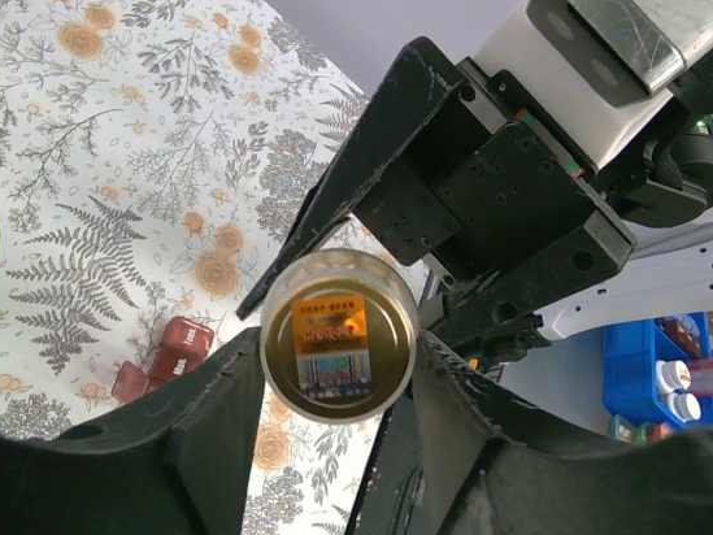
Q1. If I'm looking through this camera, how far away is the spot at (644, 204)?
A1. Close to 261 millimetres.

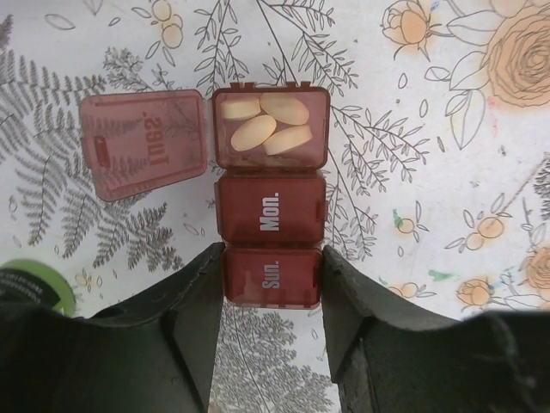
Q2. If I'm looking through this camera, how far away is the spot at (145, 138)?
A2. Close to 92 millimetres.

